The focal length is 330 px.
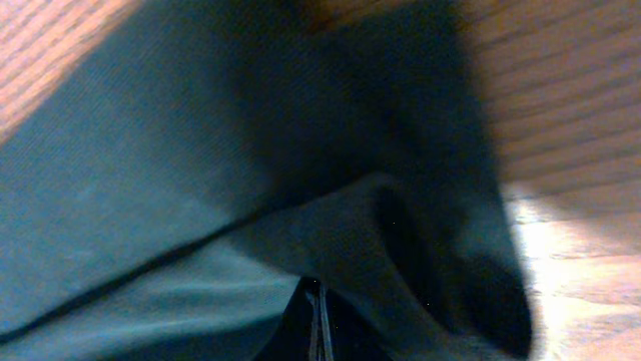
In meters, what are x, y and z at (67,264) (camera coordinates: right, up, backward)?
(-0.102, -0.035, -0.131)

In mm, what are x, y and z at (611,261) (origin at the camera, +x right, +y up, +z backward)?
(71, -20, -78)

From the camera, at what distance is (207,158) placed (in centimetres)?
9.3

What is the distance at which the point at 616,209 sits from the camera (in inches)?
2.85

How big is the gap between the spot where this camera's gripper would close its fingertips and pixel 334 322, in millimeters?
31

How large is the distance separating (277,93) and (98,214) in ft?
0.268

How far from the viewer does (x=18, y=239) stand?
0.130 meters

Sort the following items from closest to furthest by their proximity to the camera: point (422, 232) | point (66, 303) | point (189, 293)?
1. point (422, 232)
2. point (189, 293)
3. point (66, 303)

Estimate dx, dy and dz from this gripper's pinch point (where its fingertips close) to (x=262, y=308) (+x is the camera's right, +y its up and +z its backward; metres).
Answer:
(-0.019, -0.011, -0.021)

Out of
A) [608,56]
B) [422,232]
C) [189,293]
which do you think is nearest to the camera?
[608,56]

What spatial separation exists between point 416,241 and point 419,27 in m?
0.052

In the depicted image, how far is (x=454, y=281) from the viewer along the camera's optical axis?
0.091 m

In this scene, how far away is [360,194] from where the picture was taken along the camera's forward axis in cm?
8.4

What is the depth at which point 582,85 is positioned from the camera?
6.4 cm

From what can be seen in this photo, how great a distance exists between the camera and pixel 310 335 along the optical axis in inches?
2.44

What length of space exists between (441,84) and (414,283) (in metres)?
0.054

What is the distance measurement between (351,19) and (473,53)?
0.026 m

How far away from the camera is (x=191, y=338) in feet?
0.449

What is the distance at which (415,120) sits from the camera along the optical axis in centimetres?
7.6

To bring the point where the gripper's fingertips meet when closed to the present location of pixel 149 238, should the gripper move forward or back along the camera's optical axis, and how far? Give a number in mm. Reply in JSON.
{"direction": "forward", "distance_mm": 18}

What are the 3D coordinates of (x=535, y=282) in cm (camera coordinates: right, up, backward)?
(5.8, -2.8, -8.6)

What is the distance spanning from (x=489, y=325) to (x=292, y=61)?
3.67 inches

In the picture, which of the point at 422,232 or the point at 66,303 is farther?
the point at 66,303

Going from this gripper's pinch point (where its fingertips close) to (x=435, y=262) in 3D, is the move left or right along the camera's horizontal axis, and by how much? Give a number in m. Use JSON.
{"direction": "right", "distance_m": 0.032}

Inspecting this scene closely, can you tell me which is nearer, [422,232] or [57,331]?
[422,232]

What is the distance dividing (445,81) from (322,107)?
1.13 inches
